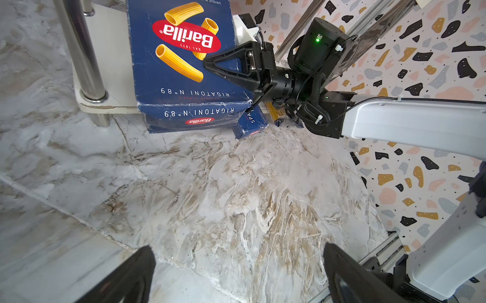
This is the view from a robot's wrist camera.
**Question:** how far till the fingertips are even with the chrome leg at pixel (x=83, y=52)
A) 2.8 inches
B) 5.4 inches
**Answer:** B

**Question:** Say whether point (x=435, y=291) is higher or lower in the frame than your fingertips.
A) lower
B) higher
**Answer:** A

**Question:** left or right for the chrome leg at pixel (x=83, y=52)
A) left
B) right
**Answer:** A

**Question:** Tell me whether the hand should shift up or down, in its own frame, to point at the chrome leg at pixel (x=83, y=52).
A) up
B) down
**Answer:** A

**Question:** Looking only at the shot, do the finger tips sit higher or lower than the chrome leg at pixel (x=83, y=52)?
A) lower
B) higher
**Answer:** A

